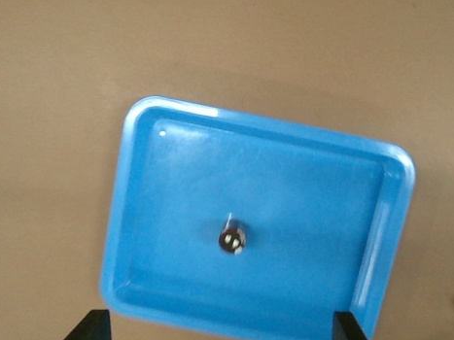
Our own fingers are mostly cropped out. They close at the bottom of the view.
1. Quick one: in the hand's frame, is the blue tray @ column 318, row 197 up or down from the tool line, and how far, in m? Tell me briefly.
Target offset 0.027 m up.
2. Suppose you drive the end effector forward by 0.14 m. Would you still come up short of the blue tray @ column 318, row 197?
yes
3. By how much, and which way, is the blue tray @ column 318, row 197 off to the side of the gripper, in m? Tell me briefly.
Probably 0.098 m right.
